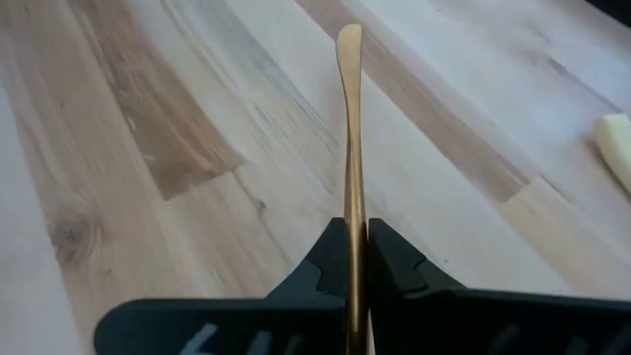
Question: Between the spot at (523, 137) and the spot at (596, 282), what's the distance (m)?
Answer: 0.082 m

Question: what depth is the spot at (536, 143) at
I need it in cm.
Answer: 18.1 cm

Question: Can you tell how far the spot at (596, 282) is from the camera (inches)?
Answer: 5.6 in

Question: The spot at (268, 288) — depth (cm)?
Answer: 12.7 cm

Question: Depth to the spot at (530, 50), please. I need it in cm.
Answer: 22.6 cm

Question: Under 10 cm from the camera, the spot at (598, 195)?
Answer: no

